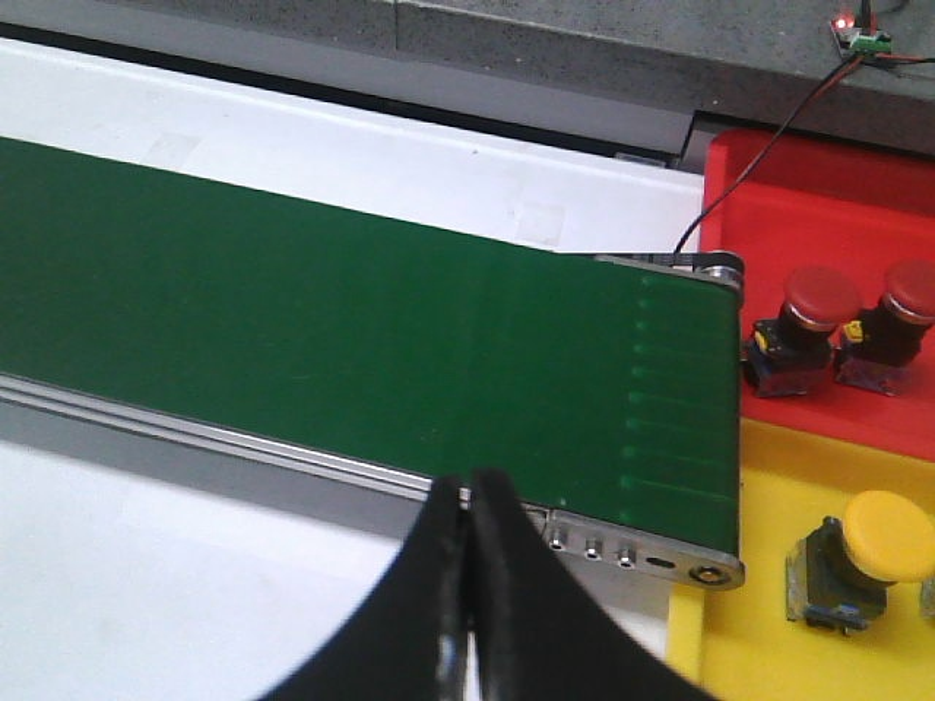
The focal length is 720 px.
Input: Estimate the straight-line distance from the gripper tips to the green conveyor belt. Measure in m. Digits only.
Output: 0.231
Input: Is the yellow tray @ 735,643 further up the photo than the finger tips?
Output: no
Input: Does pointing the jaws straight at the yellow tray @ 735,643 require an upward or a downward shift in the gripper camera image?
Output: down
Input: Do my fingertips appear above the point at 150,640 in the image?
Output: yes
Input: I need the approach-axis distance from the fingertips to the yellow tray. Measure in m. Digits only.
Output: 0.163
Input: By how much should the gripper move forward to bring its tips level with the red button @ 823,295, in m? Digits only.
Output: 0.250
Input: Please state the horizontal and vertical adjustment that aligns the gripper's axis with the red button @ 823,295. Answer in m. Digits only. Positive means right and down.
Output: 0.175, 0.038
